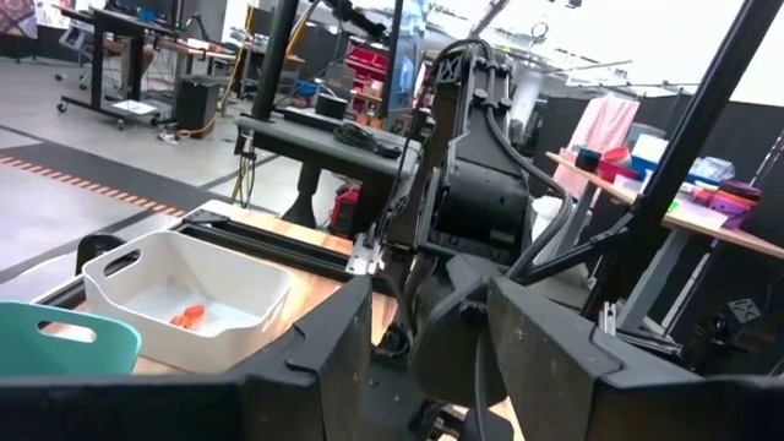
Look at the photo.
Question: How far is the teal bin at x=42, y=354 laterally from where the fingertips are? Reply in plain English.
Answer: About 323 mm to the left.

Question: Along the approach direction, how far is the teal bin at x=42, y=354 past the fingertips? Reply in plain English.
Answer: That'd be 189 mm.

Question: What's the vertical misalignment between the gripper heading and the teal bin at x=42, y=354, seen in the wrist cam? Reply in plain English.
Answer: Moving 171 mm down aligns it.

